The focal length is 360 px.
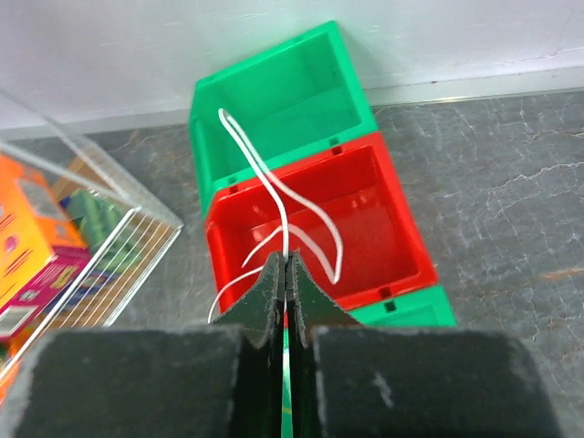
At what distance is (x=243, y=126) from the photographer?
0.393 metres

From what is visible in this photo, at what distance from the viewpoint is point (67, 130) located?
492mm

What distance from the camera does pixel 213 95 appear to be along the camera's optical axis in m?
0.352

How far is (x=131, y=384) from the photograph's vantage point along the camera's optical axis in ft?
0.101

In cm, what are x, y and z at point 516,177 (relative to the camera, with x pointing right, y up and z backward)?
(19.5, 3.6, -30.5)

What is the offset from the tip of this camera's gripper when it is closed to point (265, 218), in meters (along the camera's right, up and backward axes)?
(-0.021, 0.019, -0.196)

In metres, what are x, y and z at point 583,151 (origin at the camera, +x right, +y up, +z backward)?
(0.246, 0.057, -0.296)

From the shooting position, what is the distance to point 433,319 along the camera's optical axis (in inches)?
8.78

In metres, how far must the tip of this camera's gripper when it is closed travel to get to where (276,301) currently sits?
0.051

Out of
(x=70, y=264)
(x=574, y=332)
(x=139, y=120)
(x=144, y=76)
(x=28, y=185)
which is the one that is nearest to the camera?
(x=574, y=332)

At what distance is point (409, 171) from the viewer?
33.4cm

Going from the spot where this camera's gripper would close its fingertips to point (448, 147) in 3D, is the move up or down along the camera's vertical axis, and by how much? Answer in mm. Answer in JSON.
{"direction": "up", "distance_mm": 85}

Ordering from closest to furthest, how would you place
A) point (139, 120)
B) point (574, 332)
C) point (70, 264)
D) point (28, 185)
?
point (574, 332)
point (70, 264)
point (28, 185)
point (139, 120)

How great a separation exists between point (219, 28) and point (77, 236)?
232 millimetres

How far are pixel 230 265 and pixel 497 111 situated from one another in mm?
283

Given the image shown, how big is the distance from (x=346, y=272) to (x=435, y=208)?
98mm

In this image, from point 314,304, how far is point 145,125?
17.00 inches

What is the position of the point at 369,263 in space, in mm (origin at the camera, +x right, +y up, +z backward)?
(70, -39, -316)

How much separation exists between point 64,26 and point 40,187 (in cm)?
16.1

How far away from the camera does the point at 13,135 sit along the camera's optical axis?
536mm

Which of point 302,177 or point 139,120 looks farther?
point 139,120

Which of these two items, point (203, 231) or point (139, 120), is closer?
point (203, 231)

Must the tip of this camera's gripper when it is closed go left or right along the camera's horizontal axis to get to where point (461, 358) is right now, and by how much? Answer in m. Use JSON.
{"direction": "right", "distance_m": 0.018}

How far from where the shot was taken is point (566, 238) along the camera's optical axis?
0.281 metres

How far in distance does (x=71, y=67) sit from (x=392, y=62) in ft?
1.170

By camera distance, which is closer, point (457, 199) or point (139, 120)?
point (457, 199)

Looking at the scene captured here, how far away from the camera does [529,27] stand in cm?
29.5
